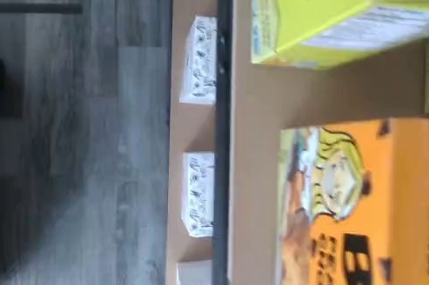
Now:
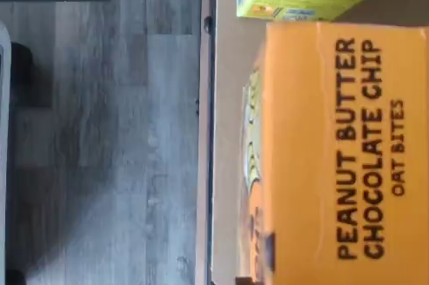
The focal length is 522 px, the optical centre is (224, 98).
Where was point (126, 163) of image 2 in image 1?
[97, 172]
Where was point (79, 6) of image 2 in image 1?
[50, 18]
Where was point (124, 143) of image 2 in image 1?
[95, 152]
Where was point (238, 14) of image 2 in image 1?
[253, 61]
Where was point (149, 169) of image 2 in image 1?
[119, 177]
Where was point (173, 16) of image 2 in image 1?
[143, 29]
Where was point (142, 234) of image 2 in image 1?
[112, 240]
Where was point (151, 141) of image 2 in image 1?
[122, 149]
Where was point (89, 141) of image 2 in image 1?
[60, 150]
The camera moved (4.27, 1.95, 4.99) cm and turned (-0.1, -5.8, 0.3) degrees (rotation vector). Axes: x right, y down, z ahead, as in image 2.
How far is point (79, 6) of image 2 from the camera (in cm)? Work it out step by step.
In image 1: (50, 18)
Lens distortion: small
With the camera's turn undone = (50, 18) rotated by (0.1, 5.8, -0.3) degrees = (107, 20)
Parallax in x = 107 - 79 = 28 px
Pixels from centre = 107 - 224 = -117 px
Depth = (focal length * move right - pixels from centre * move ahead) / parallax = (522 * 4.27 - (-117) * 4.99) / 28 = (2228.94 - (-583.83)) / 28 = 2812.77 / 28 = 100.5 cm
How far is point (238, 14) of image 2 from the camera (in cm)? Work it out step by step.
In image 1: (253, 61)
Lens distortion: small
With the camera's turn undone = (253, 61) rotated by (0.1, 5.8, -0.3) degrees = (306, 59)
Parallax in x = 306 - 238 = 68 px
Pixels from centre = 306 - 224 = 82 px
Depth = (focal length * move right - pixels from centre * move ahead) / parallax = (522 * 4.27 - 82 * 4.99) / 68 = (2228.94 - 409.18) / 68 = 1819.76 / 68 = 26.8 cm
